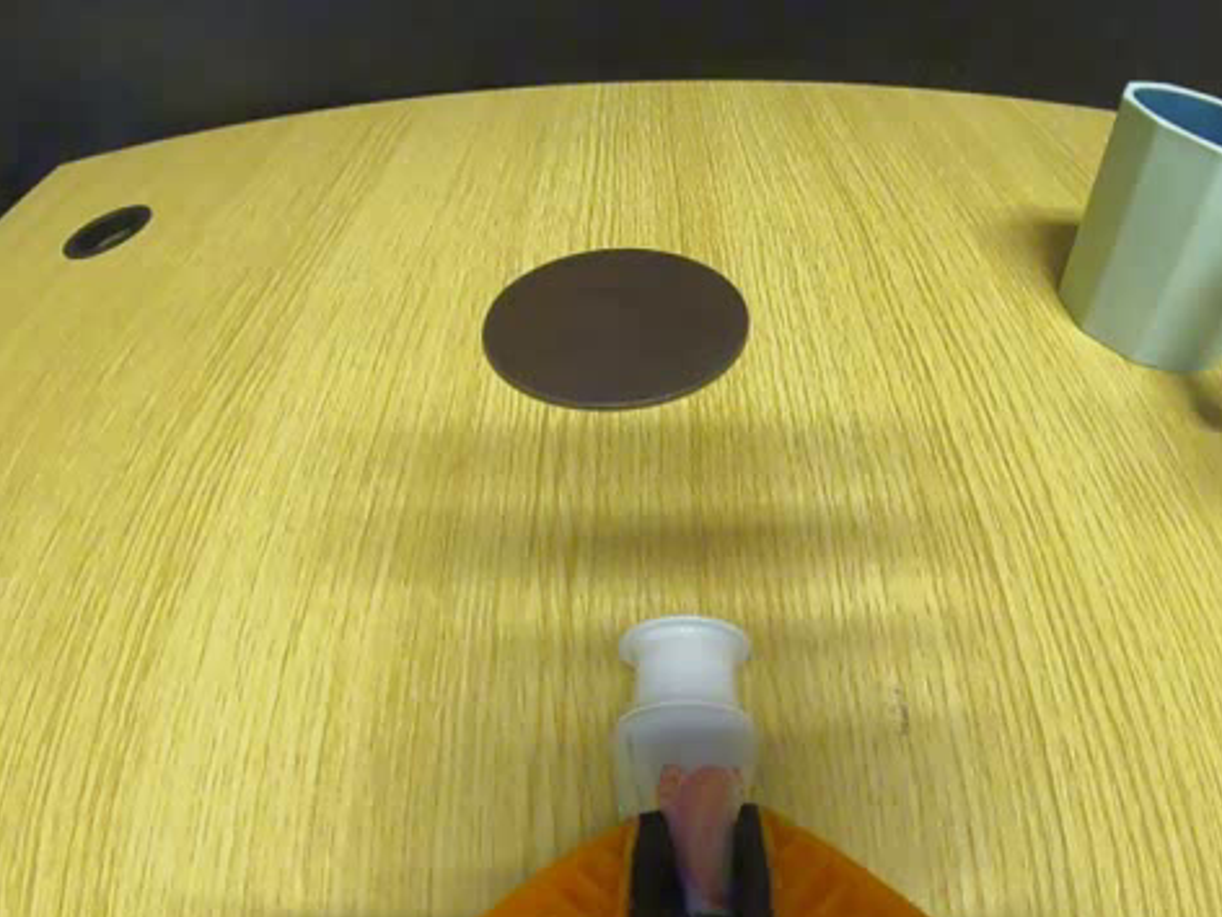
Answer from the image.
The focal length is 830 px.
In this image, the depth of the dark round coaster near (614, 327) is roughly 30.3 centimetres.
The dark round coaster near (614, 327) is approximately 10.1 centimetres in width.
